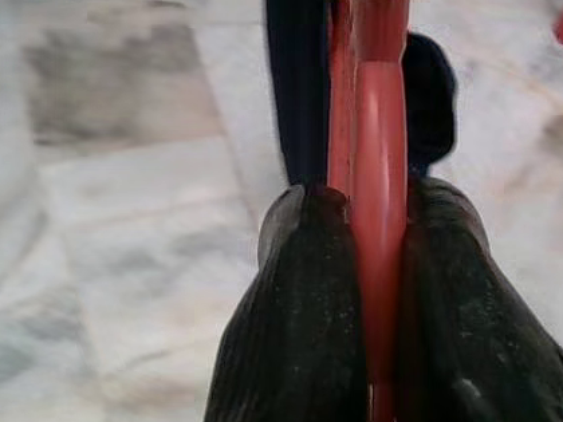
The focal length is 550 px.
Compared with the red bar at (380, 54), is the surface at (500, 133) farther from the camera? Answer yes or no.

yes

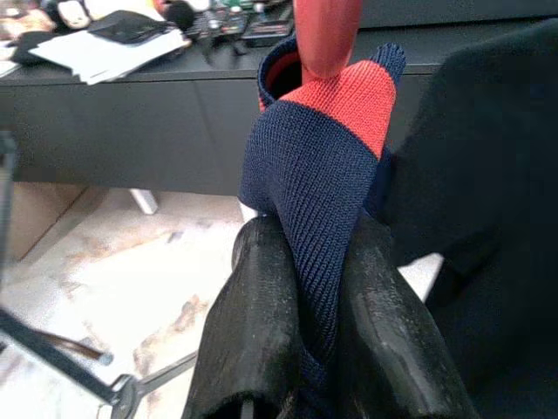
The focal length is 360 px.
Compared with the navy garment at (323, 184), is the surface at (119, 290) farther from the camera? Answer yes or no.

yes

